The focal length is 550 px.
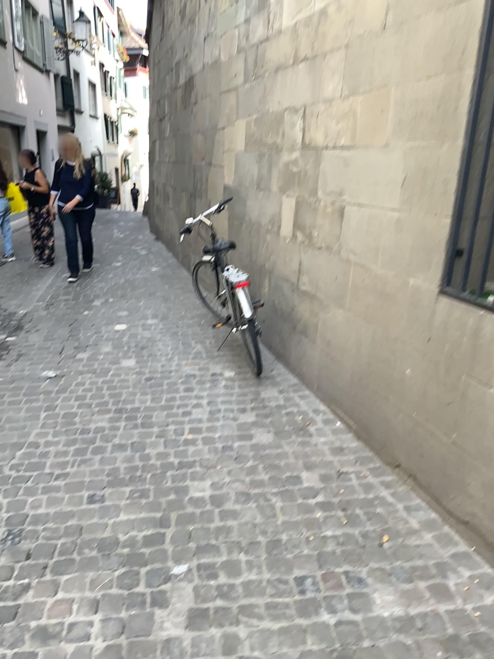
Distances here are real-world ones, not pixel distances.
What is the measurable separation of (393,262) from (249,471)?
123 centimetres

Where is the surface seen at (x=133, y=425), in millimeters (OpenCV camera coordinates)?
(-632, 577, 3094)

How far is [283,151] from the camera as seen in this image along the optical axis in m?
3.99

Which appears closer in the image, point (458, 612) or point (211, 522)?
point (458, 612)

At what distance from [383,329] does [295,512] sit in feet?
3.33

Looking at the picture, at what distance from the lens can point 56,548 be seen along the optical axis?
2.16 m

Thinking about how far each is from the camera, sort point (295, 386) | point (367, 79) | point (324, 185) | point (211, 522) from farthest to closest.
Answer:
point (295, 386), point (324, 185), point (367, 79), point (211, 522)

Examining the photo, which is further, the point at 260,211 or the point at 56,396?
the point at 260,211

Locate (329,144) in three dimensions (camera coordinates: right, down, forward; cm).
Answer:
(50, -106, 327)

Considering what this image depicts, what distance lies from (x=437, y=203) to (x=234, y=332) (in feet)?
7.76

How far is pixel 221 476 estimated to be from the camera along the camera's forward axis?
2.61 m

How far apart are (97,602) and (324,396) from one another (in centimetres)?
190

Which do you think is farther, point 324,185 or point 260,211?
point 260,211

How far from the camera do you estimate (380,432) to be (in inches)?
112

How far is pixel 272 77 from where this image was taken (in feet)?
13.7

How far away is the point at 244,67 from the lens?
4918 mm

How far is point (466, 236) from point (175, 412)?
1866 mm

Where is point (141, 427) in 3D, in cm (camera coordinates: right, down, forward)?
(-58, 59, 306)

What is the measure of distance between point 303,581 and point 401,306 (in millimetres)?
1319

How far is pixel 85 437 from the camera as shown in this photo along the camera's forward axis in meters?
2.97

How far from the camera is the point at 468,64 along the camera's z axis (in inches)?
83.8

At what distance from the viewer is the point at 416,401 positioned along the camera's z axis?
254 centimetres

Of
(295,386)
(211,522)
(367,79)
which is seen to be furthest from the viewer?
(295,386)
